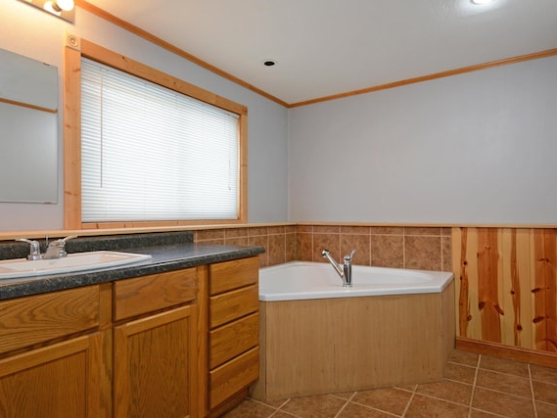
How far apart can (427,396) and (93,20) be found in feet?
9.49

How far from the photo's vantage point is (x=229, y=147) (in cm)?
304

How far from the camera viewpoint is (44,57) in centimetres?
182

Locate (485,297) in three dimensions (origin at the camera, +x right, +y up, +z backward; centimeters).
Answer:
(158, -67, -272)

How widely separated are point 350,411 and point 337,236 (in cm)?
171

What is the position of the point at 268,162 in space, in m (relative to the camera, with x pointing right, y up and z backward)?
(-0.10, 0.46, -3.48)

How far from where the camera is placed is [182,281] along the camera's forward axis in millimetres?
1636

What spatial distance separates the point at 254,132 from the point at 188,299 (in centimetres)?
199

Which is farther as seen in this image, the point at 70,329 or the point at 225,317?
the point at 225,317

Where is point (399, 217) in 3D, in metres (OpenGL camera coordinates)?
(1.08, -0.08, -3.15)

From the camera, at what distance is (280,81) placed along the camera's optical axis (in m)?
3.12

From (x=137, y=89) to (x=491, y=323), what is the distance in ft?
9.94

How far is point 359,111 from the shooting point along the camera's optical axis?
3.37m

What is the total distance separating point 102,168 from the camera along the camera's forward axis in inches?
82.9

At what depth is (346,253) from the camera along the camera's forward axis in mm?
3363

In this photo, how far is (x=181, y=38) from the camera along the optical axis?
2360 millimetres

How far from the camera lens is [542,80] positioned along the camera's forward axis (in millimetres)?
2593

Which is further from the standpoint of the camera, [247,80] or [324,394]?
[247,80]

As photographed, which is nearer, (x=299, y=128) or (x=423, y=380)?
(x=423, y=380)

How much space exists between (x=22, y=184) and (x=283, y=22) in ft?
5.55

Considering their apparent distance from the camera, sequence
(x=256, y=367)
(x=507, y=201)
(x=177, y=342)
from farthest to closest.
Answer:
(x=507, y=201) > (x=256, y=367) > (x=177, y=342)

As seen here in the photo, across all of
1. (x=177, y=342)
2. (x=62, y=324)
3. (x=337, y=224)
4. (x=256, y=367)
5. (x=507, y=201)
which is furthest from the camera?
(x=337, y=224)

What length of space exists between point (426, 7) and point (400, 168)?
141 centimetres
